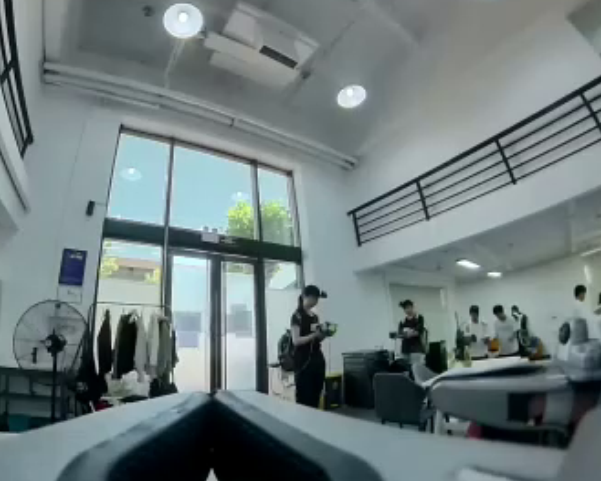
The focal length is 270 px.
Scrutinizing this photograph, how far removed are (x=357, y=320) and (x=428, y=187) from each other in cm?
273.7

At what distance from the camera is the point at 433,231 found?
4.834 m

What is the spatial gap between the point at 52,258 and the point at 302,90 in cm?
516.4

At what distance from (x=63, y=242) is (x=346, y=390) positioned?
4737mm

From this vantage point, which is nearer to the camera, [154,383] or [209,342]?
[154,383]

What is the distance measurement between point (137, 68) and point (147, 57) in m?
0.246

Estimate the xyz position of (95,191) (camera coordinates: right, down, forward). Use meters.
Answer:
(-2.587, -0.704, 2.881)

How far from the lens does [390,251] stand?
5.349 meters

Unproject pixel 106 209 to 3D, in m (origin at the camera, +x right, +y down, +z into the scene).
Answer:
(-2.444, -0.450, 2.940)

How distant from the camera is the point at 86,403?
6.446 feet

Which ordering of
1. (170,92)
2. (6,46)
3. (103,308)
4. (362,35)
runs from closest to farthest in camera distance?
(6,46)
(103,308)
(170,92)
(362,35)

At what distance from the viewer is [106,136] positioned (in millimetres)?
3189

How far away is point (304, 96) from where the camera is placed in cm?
532.7

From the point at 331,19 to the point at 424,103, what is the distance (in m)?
2.335

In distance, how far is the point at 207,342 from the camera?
3632 mm

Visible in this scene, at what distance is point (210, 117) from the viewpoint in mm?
4223

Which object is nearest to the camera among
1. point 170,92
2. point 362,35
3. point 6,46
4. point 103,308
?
point 6,46

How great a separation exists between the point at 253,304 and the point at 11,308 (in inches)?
133.60

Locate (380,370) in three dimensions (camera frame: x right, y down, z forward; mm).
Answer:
(1351, 2005, 4233)

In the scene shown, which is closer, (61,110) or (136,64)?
(61,110)

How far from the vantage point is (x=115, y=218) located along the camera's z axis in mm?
3183

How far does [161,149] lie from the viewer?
4028 millimetres

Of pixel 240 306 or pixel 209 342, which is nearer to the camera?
pixel 209 342
